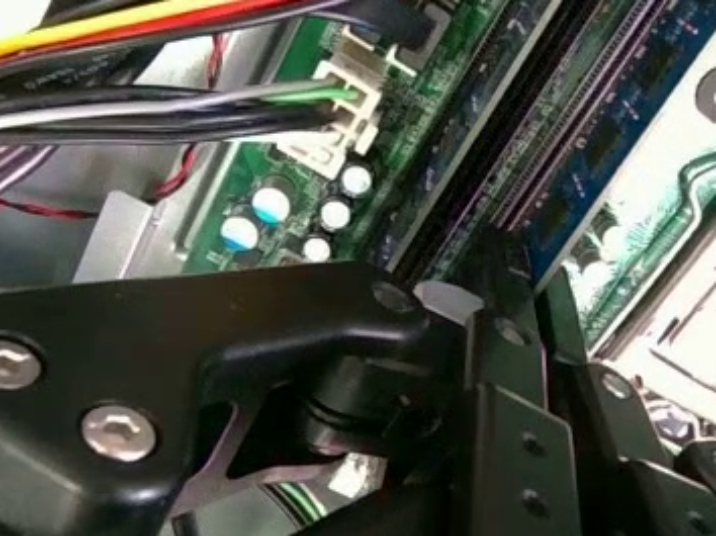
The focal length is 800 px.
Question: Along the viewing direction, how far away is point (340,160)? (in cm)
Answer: approximately 15.0cm

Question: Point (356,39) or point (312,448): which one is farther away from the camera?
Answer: point (356,39)

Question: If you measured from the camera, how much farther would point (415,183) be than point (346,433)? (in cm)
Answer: approximately 4.9cm

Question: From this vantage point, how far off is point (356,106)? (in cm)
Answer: approximately 14.5cm

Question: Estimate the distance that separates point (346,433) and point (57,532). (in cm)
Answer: approximately 4.8cm

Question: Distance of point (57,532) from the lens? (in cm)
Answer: approximately 7.0cm

